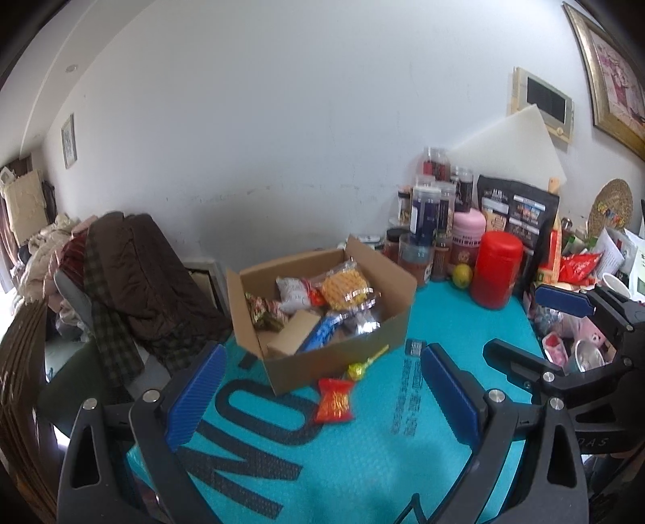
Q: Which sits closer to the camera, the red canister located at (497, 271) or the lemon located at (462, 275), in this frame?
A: The red canister.
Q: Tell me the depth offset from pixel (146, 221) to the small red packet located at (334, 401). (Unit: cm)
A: Approximately -42.0 centimeters.
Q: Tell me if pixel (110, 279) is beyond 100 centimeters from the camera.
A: No.
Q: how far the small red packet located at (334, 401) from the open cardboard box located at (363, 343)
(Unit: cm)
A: Approximately 9.0 centimeters.
